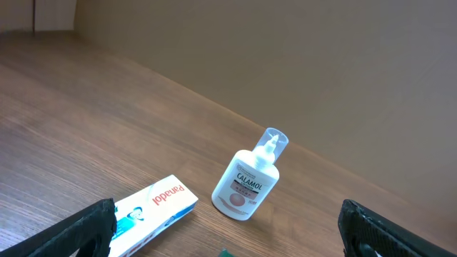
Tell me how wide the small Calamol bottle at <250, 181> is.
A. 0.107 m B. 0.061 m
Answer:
B
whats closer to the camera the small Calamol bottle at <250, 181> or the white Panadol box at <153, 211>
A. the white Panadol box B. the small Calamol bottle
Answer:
A
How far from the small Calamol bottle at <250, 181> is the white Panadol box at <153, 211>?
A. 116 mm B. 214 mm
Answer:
A
